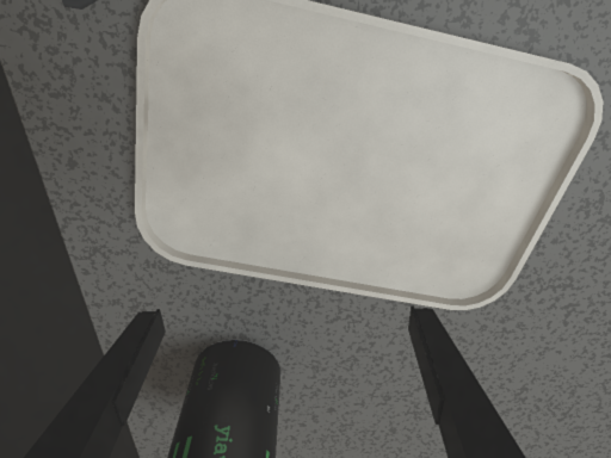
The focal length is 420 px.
<question>camera to the tray at (350, 149) distance pls
[cm] Roughly is fine.</question>
<answer>27 centimeters</answer>
<question>Camera-to-surface at (325, 433) range, in cm? Roughly is fine.</question>
<answer>41 centimeters</answer>
<question>what is distance of the surface at (524, 283) to the camera
[cm] Roughly is fine.</question>
<answer>32 centimeters</answer>
<question>How much is the distance from the tray at (350, 149) to the can at (230, 403), in cm? Roughly is fine.</question>
<answer>19 centimeters</answer>
<question>What's the distance from my viewpoint to the can at (230, 403), in cm? Roughly is fine.</question>
<answer>29 centimeters</answer>
<question>hey which is further back, the surface at (148, 255) or the surface at (553, 0)</question>
<answer>the surface at (148, 255)</answer>
<question>Tell me how far into the scene the surface at (152, 257) sits, measured from the camera. [cm] Roughly is fine.</question>
<answer>31 centimeters</answer>
